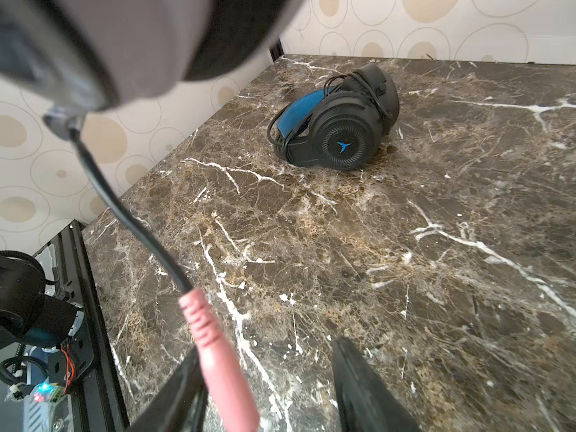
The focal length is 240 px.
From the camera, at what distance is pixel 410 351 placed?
9.14 inches

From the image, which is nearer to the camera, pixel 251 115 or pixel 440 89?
pixel 440 89

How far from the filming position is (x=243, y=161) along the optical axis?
48.2cm

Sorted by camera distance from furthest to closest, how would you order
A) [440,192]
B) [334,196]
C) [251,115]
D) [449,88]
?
1. [251,115]
2. [449,88]
3. [334,196]
4. [440,192]

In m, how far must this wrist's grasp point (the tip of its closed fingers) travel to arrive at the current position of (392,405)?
0.045

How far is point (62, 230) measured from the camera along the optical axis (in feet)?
1.836

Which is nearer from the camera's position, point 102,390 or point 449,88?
point 102,390

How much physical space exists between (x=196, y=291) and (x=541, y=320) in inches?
11.26

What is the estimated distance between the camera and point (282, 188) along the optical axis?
1.328 ft

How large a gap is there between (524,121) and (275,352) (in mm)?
413

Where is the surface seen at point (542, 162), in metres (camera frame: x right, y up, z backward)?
(0.288, 0.057, -0.294)

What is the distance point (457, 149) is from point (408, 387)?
280 millimetres

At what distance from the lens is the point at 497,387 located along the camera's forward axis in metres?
0.204

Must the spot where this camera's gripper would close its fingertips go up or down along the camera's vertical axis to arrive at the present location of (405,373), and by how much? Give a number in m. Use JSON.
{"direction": "down", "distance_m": 0.082}

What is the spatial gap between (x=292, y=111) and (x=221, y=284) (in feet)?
1.038

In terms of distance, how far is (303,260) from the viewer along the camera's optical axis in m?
0.318

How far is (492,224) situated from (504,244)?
24mm

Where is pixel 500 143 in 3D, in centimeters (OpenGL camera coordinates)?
(26.8, 8.6, -32.4)

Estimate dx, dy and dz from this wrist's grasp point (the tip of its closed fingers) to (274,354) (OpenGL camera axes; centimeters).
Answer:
(-0.8, -9.1, -17.0)

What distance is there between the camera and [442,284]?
256mm

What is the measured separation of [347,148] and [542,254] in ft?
0.714

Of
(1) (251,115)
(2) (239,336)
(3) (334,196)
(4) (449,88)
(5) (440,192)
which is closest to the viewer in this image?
(2) (239,336)

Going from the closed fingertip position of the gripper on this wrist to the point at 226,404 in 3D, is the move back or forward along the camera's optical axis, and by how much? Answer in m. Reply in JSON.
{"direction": "back", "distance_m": 0.027}

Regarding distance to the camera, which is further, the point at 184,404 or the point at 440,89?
the point at 440,89

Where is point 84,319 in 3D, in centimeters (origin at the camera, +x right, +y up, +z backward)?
(-32.3, -15.3, -36.5)

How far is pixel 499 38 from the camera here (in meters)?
0.421

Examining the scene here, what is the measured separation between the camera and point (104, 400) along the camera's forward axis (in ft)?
0.966
